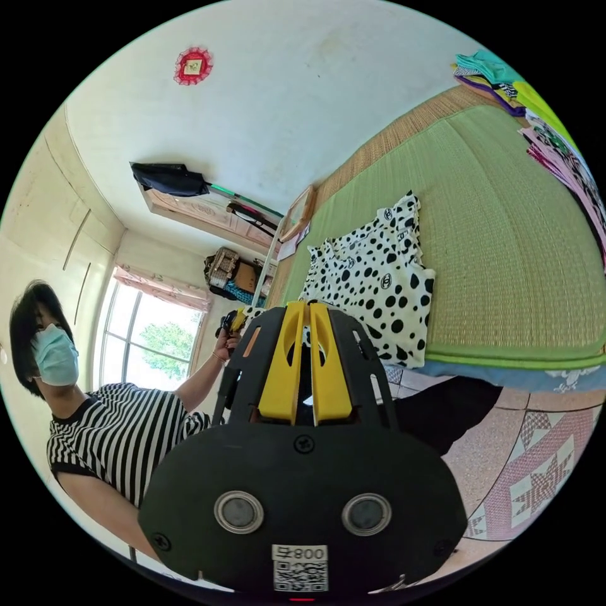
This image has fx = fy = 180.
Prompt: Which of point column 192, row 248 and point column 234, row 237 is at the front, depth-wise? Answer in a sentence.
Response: When point column 192, row 248 and point column 234, row 237 are compared by distance to the camera, the closer is point column 234, row 237.

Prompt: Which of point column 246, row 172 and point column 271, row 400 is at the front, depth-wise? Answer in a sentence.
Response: When point column 246, row 172 and point column 271, row 400 are compared by distance to the camera, the closer is point column 271, row 400.

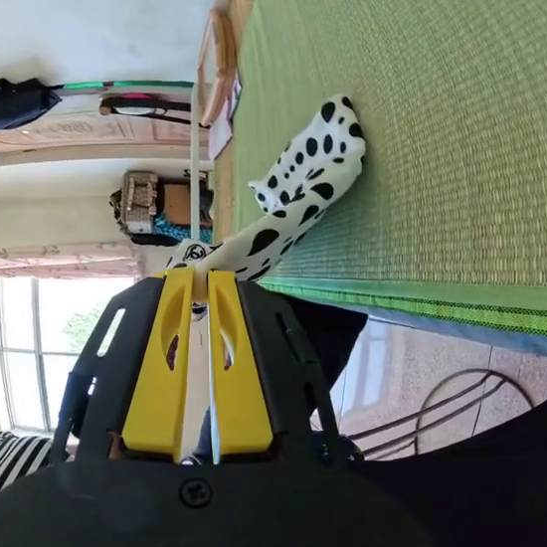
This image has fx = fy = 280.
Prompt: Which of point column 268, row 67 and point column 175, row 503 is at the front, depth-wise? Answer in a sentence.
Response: When point column 268, row 67 and point column 175, row 503 are compared by distance to the camera, the closer is point column 175, row 503.

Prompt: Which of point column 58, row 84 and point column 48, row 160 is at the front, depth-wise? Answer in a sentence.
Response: When point column 58, row 84 and point column 48, row 160 are compared by distance to the camera, the closer is point column 58, row 84.

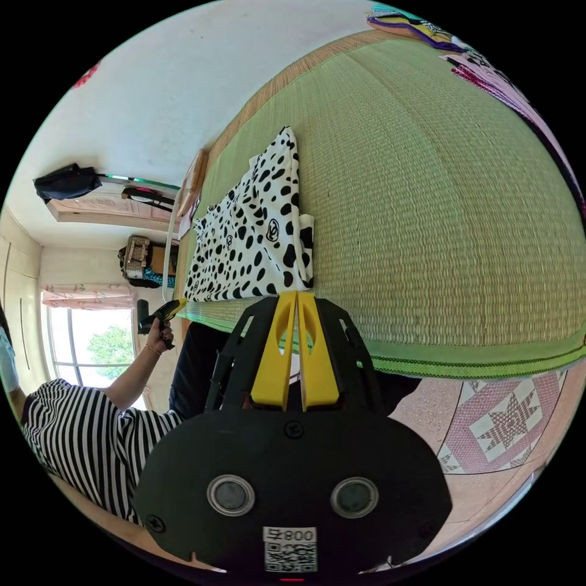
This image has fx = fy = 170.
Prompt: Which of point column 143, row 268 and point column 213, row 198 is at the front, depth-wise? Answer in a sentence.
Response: When point column 143, row 268 and point column 213, row 198 are compared by distance to the camera, the closer is point column 213, row 198.

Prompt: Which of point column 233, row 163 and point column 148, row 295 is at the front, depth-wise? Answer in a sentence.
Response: When point column 233, row 163 and point column 148, row 295 are compared by distance to the camera, the closer is point column 233, row 163.

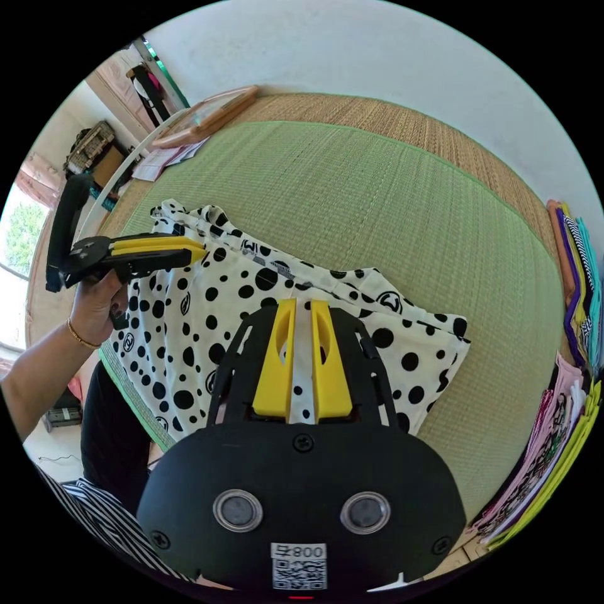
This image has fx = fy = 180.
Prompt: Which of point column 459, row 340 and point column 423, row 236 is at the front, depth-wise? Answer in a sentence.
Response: When point column 459, row 340 and point column 423, row 236 are compared by distance to the camera, the closer is point column 459, row 340.

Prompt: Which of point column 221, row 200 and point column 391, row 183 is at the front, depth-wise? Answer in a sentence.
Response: When point column 221, row 200 and point column 391, row 183 are compared by distance to the camera, the closer is point column 391, row 183.

